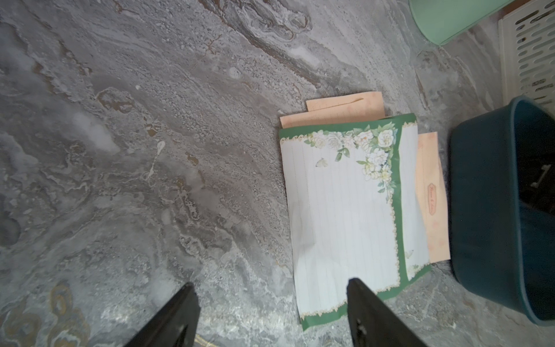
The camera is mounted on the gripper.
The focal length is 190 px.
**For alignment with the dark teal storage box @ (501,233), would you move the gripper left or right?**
Easy: right.

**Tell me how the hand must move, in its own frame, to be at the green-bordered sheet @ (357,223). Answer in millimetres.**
In the gripper's own frame, the offset from the fingertips to the green-bordered sheet @ (357,223) is 81 millimetres to the right, 33 millimetres down and 85 millimetres forward.

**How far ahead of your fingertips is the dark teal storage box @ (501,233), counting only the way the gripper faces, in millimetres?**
Estimated 99 millimetres.

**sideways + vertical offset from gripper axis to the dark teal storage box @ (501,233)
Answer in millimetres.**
You'd move 249 millimetres to the right and 57 millimetres down.

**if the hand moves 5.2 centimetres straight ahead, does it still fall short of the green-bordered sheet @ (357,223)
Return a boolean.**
true

